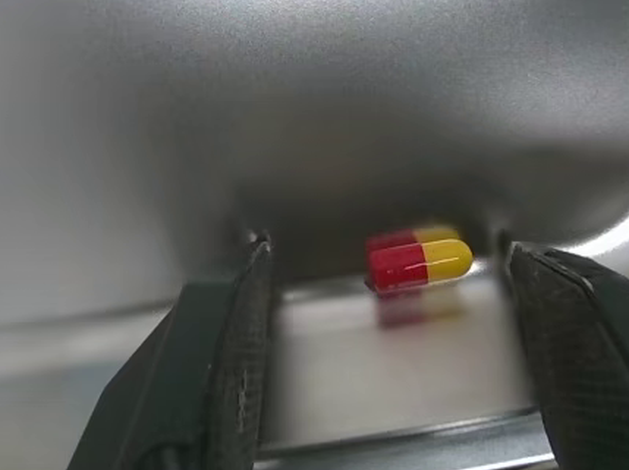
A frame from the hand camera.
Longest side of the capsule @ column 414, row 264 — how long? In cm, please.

1.8 cm

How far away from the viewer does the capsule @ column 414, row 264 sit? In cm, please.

10.3 cm

